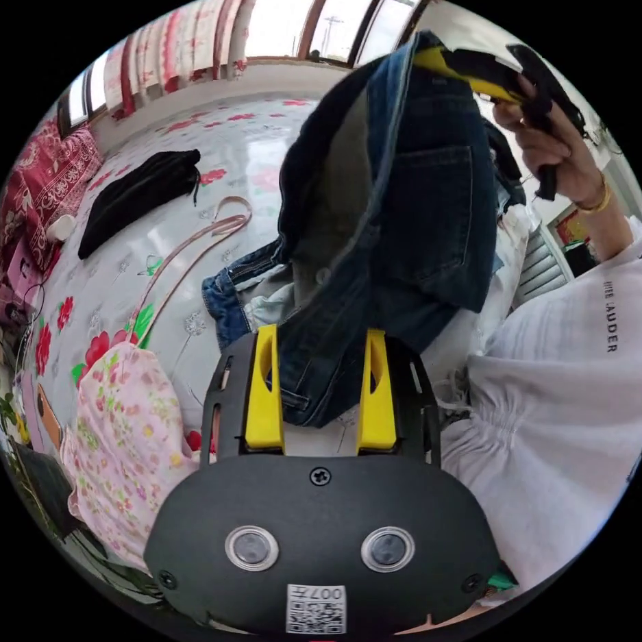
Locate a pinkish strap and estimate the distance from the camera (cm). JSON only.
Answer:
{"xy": [190, 240], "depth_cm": 32.7}

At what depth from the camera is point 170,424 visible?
0.16 meters

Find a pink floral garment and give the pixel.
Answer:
[124, 431]

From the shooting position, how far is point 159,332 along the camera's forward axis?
0.26 metres

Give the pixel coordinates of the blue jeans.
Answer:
(398,198)

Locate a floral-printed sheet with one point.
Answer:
(220,150)

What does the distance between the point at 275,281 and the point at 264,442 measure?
280mm

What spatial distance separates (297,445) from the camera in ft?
0.78

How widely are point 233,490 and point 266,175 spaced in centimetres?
60.8

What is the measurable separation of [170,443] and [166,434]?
0.041ft

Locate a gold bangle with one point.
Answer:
[600,198]

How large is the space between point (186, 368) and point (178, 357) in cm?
2.2

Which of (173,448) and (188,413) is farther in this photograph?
(188,413)

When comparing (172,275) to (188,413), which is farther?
(172,275)

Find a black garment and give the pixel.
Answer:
[138,191]

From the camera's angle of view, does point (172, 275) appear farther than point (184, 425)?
Yes

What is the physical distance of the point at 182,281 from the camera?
29.4cm

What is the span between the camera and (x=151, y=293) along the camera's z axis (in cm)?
27.5

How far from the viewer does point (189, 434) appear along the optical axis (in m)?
0.21

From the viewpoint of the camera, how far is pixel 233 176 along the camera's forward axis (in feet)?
1.38

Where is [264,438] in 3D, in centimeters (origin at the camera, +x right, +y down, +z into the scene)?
(-2.1, 4.2, 6.0)

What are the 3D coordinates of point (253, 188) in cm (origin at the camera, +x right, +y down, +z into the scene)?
(-16.9, -33.3, 40.6)

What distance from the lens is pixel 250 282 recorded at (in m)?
0.30
